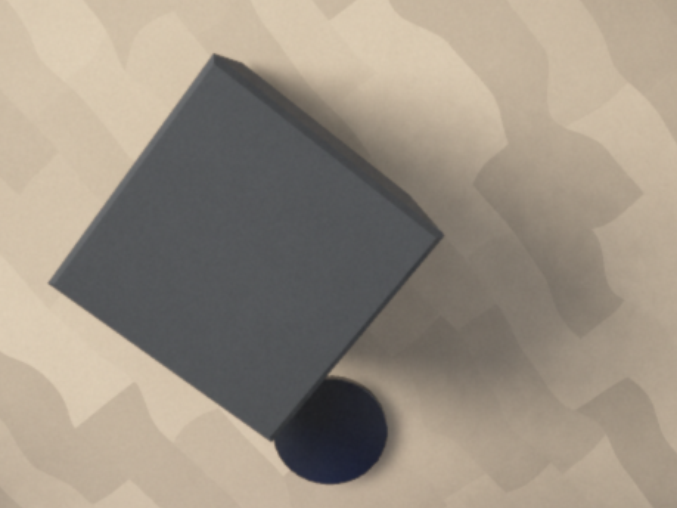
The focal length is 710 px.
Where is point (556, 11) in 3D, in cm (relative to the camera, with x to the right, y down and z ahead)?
(3.8, -4.3, 12.7)

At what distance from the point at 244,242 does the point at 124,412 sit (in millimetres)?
65

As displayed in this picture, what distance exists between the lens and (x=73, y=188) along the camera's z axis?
131mm

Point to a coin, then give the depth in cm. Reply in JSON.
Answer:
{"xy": [335, 433], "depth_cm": 14.2}

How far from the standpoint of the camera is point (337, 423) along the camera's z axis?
0.463 ft

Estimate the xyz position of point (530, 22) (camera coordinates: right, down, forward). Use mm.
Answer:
(34, -41, 127)

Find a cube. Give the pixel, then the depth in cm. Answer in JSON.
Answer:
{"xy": [247, 247], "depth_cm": 9.5}

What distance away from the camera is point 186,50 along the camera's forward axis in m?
0.13

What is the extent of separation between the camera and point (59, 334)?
0.450 feet

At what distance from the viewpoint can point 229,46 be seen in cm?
12.6

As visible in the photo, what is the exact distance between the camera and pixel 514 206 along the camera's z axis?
13.4 centimetres

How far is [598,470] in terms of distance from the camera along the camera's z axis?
14.8cm

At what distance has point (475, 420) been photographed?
14.4 cm

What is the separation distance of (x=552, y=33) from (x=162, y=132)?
0.07 meters
